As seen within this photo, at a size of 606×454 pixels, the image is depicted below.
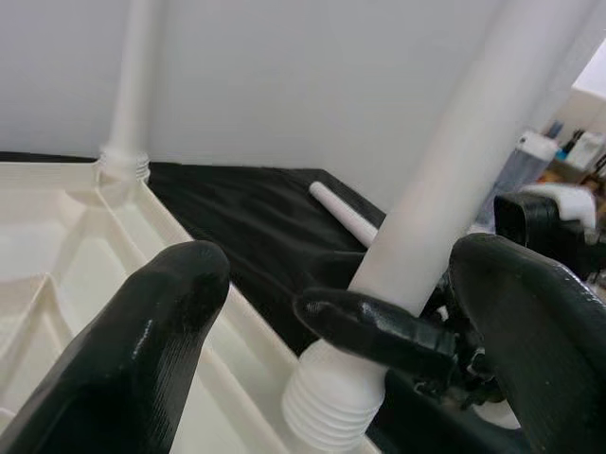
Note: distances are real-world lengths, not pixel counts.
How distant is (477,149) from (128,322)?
0.16 meters

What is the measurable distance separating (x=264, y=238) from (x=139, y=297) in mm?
495

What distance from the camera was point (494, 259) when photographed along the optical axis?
8.5cm

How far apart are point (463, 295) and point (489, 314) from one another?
0.034 ft

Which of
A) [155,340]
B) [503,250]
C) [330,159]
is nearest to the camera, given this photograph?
[155,340]

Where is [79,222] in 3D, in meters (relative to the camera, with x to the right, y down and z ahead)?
(-0.233, -0.003, 0.394)

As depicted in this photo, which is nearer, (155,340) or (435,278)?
(155,340)

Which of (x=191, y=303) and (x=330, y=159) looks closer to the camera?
(x=191, y=303)

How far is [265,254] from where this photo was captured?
1.729 feet

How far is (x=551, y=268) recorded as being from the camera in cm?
7.5

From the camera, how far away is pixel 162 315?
0.213 ft

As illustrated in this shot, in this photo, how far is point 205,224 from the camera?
530mm

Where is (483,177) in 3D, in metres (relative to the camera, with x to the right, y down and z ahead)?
(0.082, -0.023, 0.179)

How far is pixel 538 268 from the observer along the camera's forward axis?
7.6cm

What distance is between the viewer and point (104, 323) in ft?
0.20

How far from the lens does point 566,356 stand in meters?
0.06

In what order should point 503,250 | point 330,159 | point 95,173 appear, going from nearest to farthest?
point 503,250 < point 95,173 < point 330,159

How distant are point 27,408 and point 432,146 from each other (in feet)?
0.58

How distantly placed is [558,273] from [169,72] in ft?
1.74

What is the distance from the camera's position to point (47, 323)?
0.30m

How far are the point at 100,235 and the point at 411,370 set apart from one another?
0.36 m

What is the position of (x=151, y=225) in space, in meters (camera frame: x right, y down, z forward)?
(-0.174, 0.000, 0.432)

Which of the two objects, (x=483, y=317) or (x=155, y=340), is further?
(x=483, y=317)
